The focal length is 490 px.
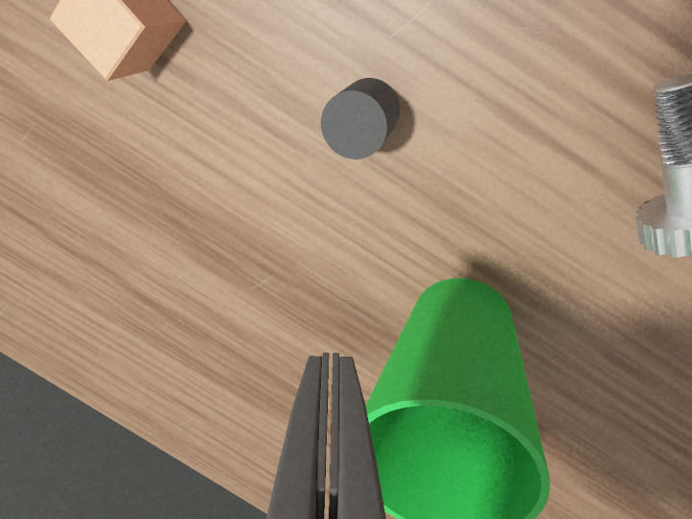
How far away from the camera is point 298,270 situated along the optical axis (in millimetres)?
292

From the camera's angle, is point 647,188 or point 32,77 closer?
point 647,188

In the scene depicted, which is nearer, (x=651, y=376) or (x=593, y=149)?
(x=593, y=149)

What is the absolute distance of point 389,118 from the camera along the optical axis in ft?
0.69

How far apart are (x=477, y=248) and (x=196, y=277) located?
0.17 meters

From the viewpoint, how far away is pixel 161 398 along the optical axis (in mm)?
387

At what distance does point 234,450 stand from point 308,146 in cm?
26.3

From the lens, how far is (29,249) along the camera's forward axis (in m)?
0.35

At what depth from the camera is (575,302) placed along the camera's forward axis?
10.03 inches

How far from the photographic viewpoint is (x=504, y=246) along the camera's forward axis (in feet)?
0.82

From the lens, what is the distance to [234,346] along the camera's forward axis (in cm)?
33.8

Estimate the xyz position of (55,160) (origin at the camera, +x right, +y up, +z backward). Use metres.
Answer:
(-0.177, 0.060, -0.302)

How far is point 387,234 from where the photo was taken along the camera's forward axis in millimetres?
265

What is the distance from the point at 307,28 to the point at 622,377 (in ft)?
0.80

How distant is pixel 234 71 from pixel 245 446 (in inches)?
11.05

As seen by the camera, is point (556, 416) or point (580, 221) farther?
point (556, 416)

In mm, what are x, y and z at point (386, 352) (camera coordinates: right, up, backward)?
(25, -57, -304)

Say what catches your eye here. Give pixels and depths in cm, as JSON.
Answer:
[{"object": "block", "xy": [118, 32], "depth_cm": 21.4}, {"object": "cup", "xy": [453, 445], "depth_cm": 24.0}, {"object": "cap", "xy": [360, 118], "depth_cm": 20.6}, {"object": "bolt", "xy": [676, 141], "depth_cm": 18.6}]
